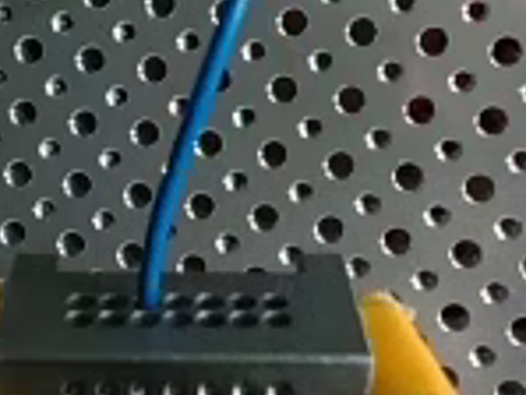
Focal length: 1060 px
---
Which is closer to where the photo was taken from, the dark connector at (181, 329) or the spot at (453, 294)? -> the dark connector at (181, 329)
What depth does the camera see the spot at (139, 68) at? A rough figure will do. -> 32cm
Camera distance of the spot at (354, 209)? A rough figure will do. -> 32cm
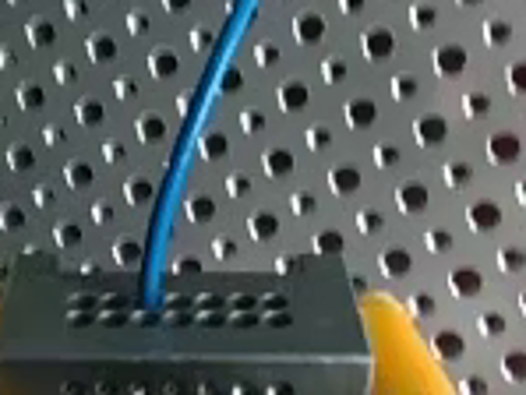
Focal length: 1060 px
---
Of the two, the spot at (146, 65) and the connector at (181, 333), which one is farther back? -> the spot at (146, 65)
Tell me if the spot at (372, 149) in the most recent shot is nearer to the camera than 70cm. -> yes
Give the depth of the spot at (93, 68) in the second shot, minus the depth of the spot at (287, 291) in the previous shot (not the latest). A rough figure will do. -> 20cm
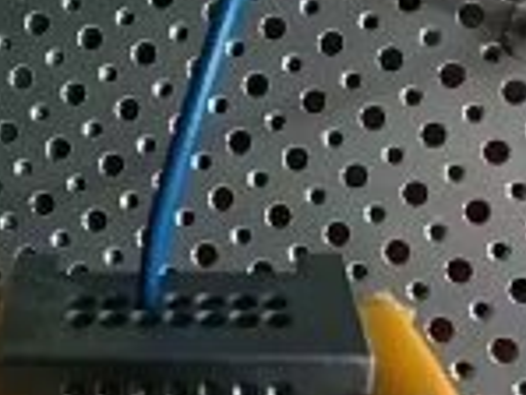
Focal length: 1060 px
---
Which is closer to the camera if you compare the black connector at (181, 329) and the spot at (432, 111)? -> the black connector at (181, 329)
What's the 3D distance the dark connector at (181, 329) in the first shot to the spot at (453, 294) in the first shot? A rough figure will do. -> 22cm
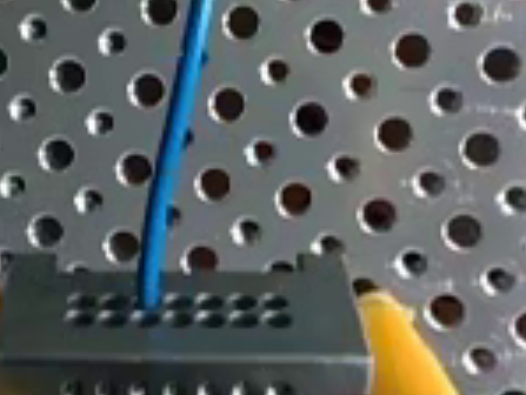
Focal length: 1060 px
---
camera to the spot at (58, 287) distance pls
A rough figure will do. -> 12cm
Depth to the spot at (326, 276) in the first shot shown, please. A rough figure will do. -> 12cm
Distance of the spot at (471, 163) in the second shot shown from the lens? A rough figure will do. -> 31cm
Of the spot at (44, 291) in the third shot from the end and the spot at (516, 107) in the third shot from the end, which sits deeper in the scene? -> the spot at (516, 107) in the third shot from the end
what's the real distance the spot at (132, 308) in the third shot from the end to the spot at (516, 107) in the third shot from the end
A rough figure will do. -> 21cm
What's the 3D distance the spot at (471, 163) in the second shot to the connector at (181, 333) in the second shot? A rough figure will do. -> 21cm
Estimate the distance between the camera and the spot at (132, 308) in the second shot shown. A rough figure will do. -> 12cm
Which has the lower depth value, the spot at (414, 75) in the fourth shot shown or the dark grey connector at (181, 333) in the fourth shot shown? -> the dark grey connector at (181, 333) in the fourth shot shown
